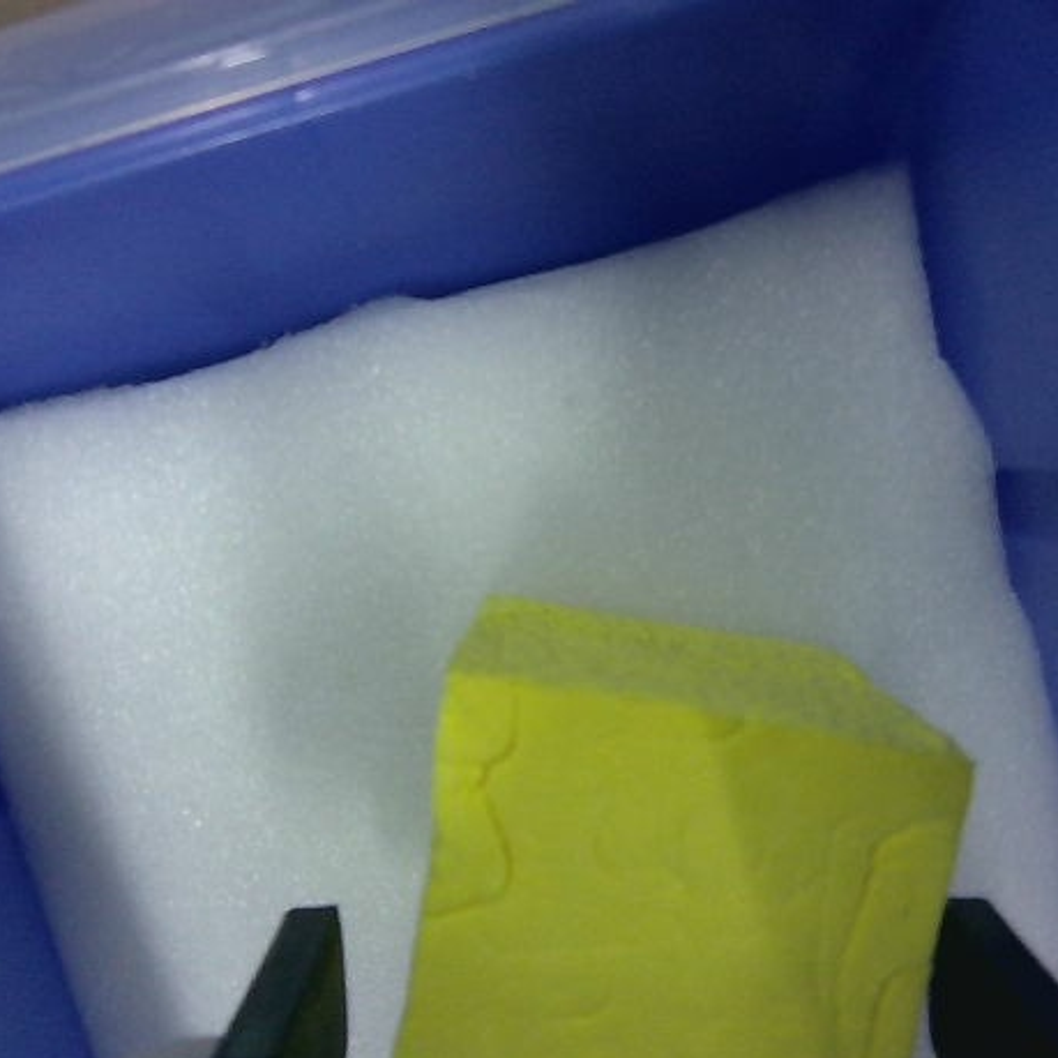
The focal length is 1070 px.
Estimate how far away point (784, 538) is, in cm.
17.6
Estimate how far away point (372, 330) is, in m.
0.173
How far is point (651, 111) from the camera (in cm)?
14.6
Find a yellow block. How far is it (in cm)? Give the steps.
Pixel: (690, 886)
Endpoints: (435, 850), (936, 922)
Size in pixels = sqrt((936 - 435)^2 + (922 - 850)^2) = 506 px
True size ≈ 5.6 cm
Distance from the camera = focal length * true size / size in pixels = 1070 * 5.6 / 506 = 11.8 cm
